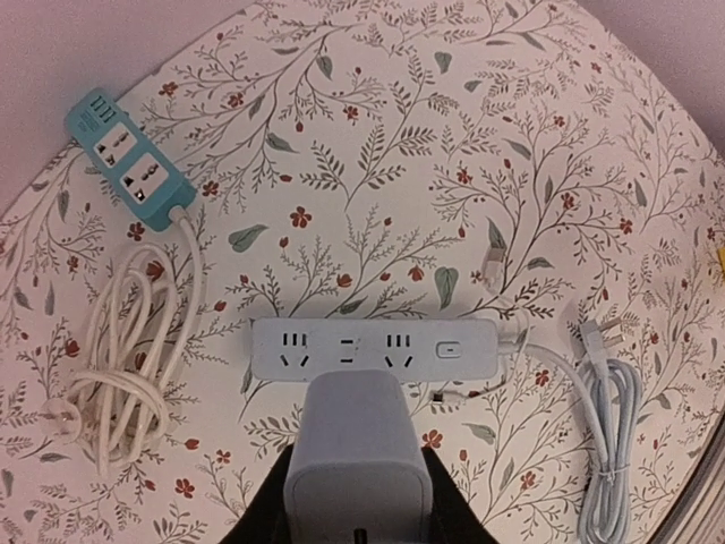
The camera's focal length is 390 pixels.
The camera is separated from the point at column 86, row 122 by 274 millimeters.
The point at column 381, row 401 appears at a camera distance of 84 millimeters.
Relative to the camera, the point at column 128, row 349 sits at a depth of 257 millimeters.
